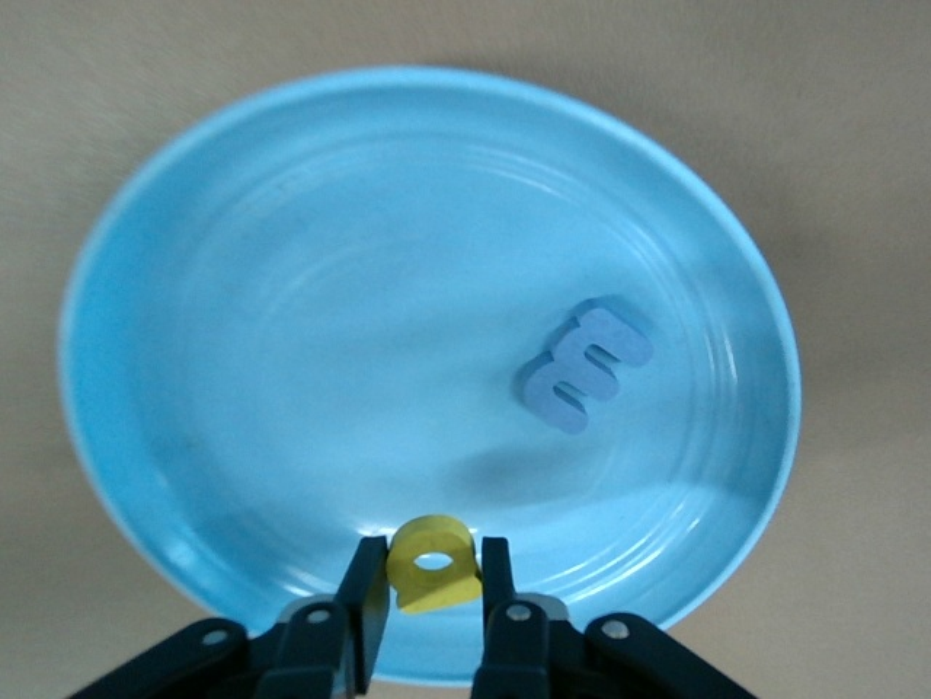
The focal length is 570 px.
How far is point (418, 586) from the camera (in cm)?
14.4
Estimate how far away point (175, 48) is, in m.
0.13
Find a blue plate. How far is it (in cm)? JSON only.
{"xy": [291, 364], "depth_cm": 16.7}
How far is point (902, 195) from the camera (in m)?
0.14
